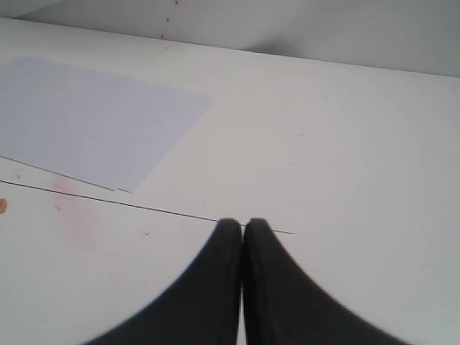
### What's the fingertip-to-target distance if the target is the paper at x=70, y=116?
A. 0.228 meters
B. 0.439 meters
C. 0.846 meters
B. 0.439 meters

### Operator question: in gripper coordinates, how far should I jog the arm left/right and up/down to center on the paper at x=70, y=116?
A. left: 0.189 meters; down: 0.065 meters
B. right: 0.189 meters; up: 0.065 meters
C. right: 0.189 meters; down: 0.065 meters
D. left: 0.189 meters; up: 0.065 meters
A. left: 0.189 meters; down: 0.065 meters

